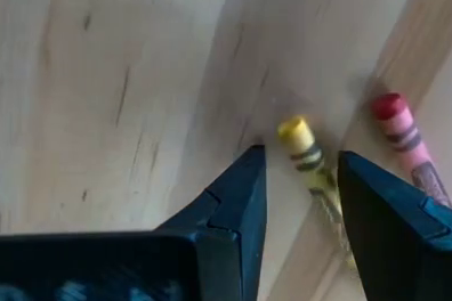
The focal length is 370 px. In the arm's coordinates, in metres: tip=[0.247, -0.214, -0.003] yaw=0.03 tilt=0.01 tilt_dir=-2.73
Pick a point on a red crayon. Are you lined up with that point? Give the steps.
Red crayon: at (389, 106)
Going straight down, the gripper lands at: (310, 156)
Error right in the image ≈ 0.021 m
Error up in the image ≈ 0.017 m
Image right, in the arm's axes = (cos(yaw), sin(yaw)) = (cos(0.03), sin(0.03)) = (1.000, 0.030)
Image up, in the arm's axes = (-sin(yaw), cos(yaw)) = (-0.030, 1.000)
Move = error right × image right + error up × image up = 0.021 × (1.000, 0.030) + 0.017 × (-0.030, 1.000) = (0.020, 0.018) m
Goal = tip + move = (0.247, -0.214) + (0.020, 0.018) = (0.267, -0.196) m
Length of the move = √(0.020² + 0.018²) = 0.027 m
Lined up (within 0.02 m)? 0.027 ≥ 0.02, so no
